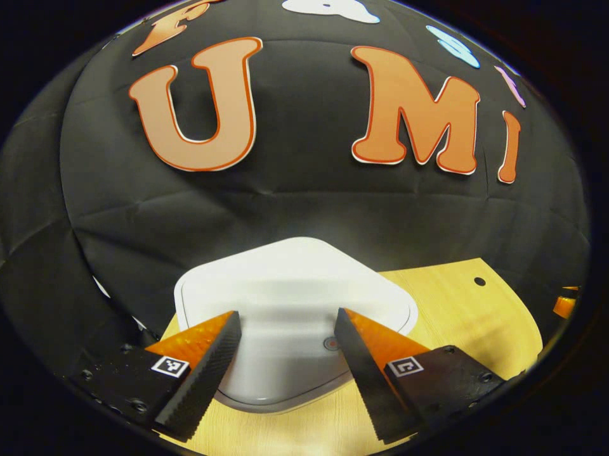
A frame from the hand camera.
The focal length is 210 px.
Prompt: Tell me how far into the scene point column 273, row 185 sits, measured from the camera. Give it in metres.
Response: Around 0.417 meters.

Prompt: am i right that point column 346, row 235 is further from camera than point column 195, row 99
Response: Yes.

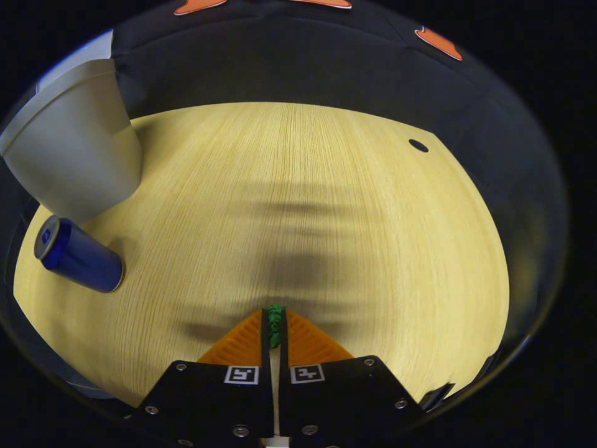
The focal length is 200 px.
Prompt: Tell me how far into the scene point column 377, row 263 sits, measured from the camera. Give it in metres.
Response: Around 0.194 meters.

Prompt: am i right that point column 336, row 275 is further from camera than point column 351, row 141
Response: No.

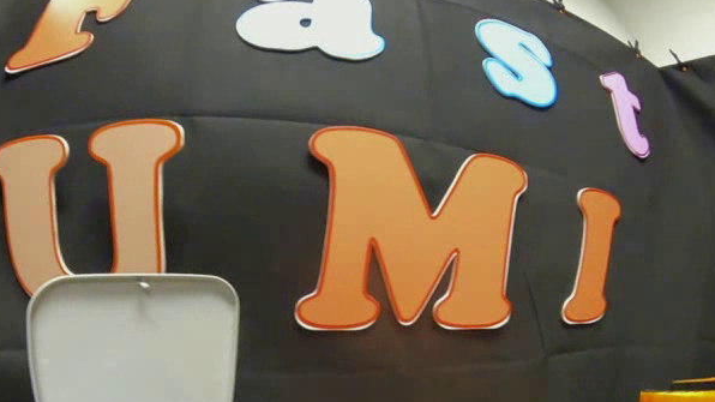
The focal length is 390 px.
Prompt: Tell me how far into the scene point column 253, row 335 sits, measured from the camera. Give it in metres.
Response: Around 0.513 meters.

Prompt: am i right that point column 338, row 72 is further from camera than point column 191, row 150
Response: Yes.

